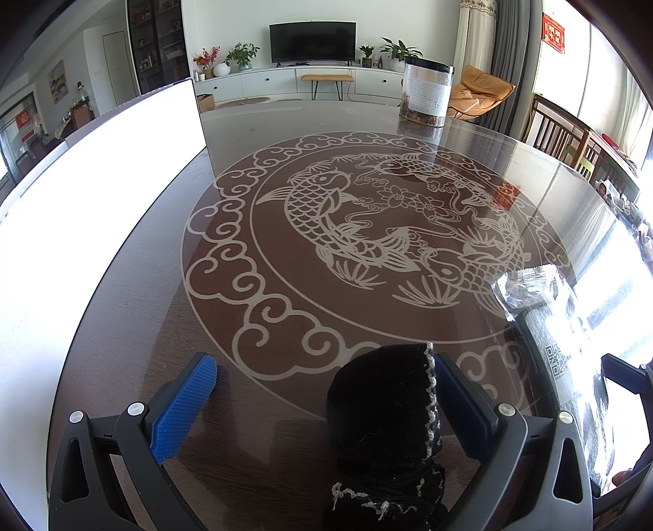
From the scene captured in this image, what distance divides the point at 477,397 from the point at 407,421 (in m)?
0.028

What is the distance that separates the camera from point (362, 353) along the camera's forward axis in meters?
0.120

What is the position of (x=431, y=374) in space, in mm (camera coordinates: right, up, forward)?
(35, -28, 69)

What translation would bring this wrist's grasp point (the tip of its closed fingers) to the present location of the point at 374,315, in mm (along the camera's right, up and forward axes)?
(30, 17, 2)

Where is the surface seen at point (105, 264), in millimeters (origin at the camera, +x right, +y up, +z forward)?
(-177, 16, 152)

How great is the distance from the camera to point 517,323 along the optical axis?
12.0 centimetres

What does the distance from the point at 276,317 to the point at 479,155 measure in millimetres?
363

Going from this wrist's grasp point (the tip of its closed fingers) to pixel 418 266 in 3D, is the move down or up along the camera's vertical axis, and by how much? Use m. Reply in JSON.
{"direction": "up", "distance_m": 0.045}

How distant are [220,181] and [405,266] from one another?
0.608 feet

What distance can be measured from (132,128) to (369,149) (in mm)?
250

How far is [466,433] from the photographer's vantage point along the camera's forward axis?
64mm

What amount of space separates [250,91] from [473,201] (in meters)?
2.945

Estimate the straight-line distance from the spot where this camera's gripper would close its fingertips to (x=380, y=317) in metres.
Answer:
0.037

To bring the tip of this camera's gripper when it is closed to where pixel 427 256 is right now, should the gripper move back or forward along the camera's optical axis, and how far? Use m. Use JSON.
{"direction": "forward", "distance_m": 0.027}

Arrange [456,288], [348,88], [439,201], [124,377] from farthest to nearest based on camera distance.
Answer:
[348,88] > [439,201] > [456,288] > [124,377]

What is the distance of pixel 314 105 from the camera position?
381 mm

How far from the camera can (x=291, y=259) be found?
0.156 meters

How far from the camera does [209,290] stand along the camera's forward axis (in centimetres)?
14.3

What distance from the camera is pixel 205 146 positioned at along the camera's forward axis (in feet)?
0.903

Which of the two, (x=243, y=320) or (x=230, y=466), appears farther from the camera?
(x=243, y=320)

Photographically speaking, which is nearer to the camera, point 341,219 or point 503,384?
point 503,384

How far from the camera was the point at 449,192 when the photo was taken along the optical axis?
0.681 ft

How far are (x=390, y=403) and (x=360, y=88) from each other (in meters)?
2.866

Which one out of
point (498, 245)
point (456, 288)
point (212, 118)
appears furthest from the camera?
point (212, 118)

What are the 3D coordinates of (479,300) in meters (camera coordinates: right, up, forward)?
(0.102, -0.011, 0.137)

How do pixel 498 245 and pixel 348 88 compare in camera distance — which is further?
pixel 348 88

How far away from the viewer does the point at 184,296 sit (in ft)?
0.461
